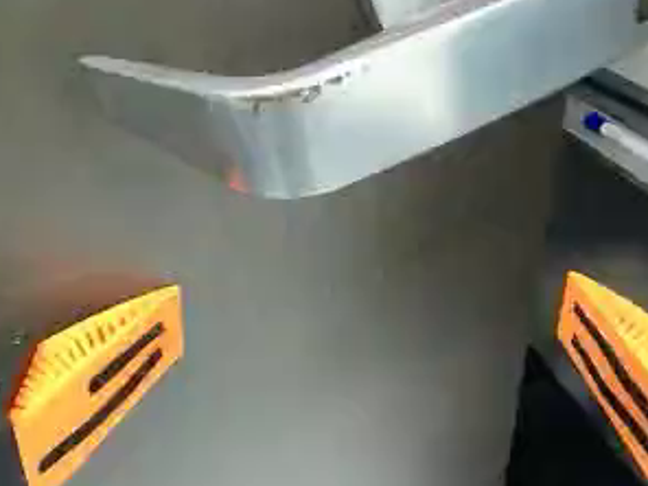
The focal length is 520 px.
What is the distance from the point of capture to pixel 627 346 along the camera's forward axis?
13.8 centimetres

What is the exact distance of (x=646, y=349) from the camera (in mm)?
138

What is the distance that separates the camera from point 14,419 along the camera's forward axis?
0.122 m

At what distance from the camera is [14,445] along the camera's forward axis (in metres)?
0.122
